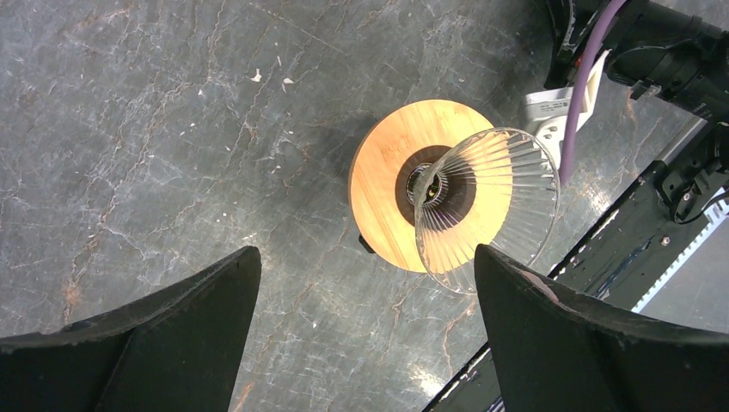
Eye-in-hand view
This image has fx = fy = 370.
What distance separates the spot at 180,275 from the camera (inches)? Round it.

around 12 in

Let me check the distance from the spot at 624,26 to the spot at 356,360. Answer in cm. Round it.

around 36 cm

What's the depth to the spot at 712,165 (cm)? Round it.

around 43 cm

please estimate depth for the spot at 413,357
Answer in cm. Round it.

around 38 cm

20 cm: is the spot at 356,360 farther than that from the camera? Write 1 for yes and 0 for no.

1

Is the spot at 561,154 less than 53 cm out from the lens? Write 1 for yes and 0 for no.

1

